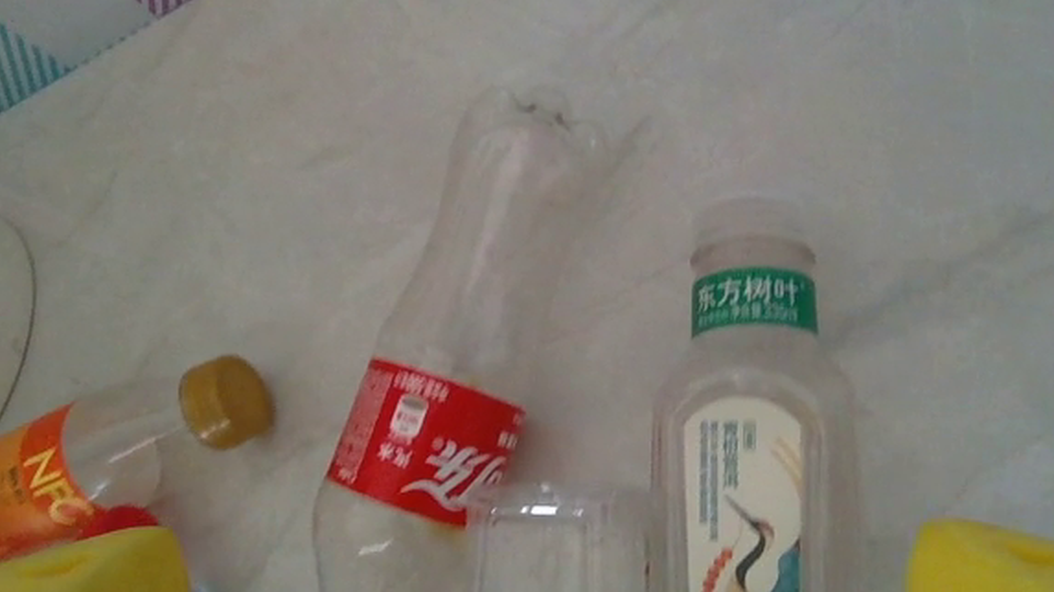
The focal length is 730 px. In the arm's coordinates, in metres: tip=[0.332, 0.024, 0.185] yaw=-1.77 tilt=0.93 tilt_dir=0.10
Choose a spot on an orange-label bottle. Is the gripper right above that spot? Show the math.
Orange-label bottle: at (19, 499)
Going straight down, the gripper lands at: (705, 581)
Error right in the picture ~ -0.293 m
Error up in the picture ~ 0.039 m
Picture right, in the arm's axes = (cos(yaw), sin(yaw)) = (cos(-1.77), sin(-1.77)) = (-0.198, -0.980)
Picture up, in the arm's axes = (-sin(yaw), cos(yaw)) = (0.980, -0.198)
Move = error right * picture right + error up * picture up = -0.293 * (-0.198, -0.980) + 0.039 * (0.980, -0.198) = (0.096, 0.279) m
Goal = tip + move = (0.332, 0.024) + (0.096, 0.279) = (0.428, 0.303) m
Distance to move = sqrt(0.096**2 + 0.279**2) = 0.295 m
Lined up (within 0.02 m)? 0.295 >= 0.02, so no
